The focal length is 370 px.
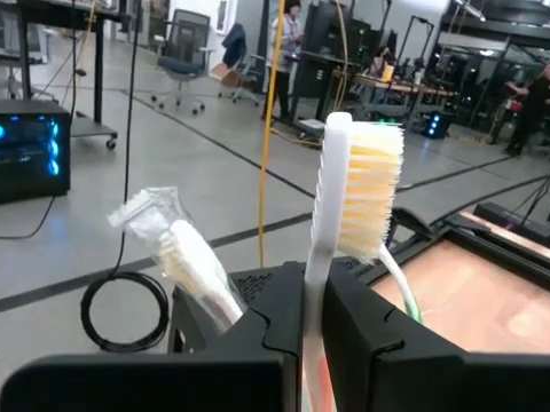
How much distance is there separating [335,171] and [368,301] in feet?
0.094

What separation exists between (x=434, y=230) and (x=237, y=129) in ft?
12.184

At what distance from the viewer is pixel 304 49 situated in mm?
4158

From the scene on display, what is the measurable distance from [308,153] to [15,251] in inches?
109.80

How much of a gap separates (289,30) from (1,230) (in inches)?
149.99

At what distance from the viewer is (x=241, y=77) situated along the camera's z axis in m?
5.439

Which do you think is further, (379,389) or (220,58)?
(220,58)

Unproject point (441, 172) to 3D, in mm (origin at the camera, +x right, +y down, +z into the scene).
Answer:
(1808, -367, 4032)

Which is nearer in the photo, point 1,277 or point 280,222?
point 1,277

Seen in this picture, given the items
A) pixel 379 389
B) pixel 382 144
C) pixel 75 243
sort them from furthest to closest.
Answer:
pixel 75 243 > pixel 382 144 > pixel 379 389

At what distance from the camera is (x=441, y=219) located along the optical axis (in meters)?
0.583

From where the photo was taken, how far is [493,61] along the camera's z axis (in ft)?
15.720

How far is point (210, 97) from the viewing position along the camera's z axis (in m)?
5.213

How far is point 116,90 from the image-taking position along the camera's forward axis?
4173 millimetres

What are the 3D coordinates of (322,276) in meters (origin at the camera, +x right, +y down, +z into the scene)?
(0.012, 0.017, 0.090)

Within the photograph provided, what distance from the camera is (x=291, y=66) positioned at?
446.5 cm

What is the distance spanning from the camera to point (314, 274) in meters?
0.092
